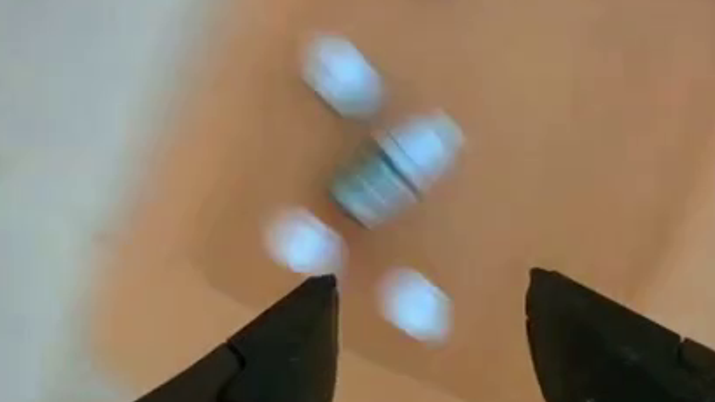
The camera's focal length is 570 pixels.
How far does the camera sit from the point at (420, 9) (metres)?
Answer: 0.205 m
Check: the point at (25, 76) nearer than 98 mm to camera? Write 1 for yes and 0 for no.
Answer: 0
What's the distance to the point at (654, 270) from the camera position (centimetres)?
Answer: 21.5 cm
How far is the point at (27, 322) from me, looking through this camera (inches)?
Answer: 8.3 in
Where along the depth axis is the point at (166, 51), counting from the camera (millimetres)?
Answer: 204 mm
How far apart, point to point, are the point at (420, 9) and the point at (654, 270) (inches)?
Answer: 5.3 in
